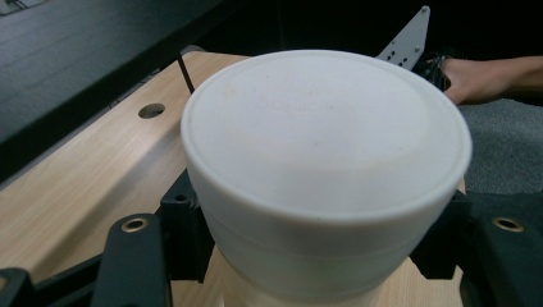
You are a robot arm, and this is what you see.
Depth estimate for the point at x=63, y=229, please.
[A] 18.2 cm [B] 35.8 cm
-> [B] 35.8 cm
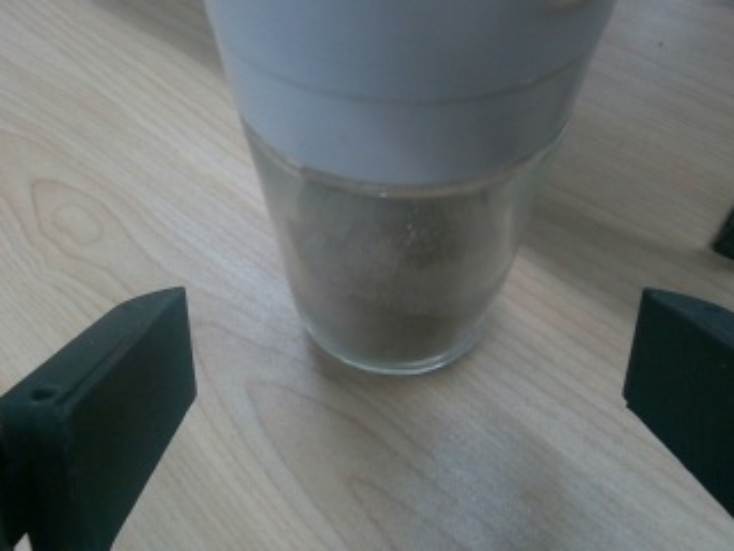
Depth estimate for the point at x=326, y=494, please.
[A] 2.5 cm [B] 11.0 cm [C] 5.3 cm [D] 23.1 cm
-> [B] 11.0 cm
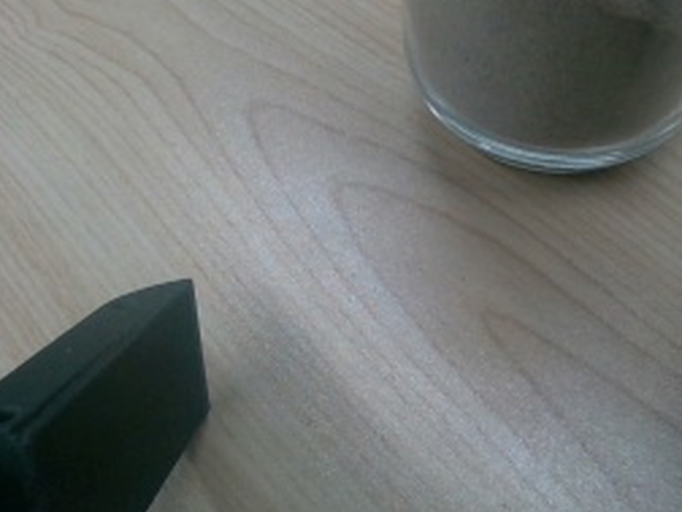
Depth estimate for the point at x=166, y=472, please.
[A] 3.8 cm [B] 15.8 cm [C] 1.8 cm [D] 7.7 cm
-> [D] 7.7 cm
